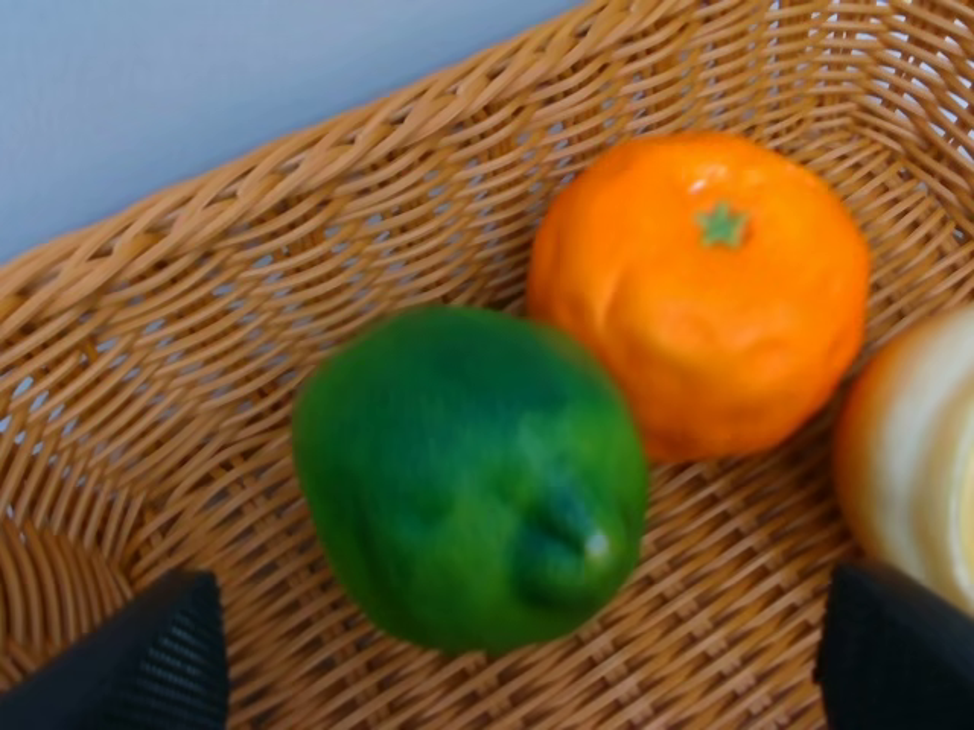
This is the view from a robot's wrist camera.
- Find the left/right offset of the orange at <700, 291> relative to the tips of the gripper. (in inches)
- Maybe 1.4 in right.
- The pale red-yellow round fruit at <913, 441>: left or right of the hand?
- Looks like right.
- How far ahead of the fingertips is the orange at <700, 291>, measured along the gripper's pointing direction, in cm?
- Roughly 6.1 cm ahead of the tips.
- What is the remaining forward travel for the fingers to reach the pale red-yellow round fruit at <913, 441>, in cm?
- About 5.0 cm.
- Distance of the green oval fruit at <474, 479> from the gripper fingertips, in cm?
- Close to 2.1 cm.
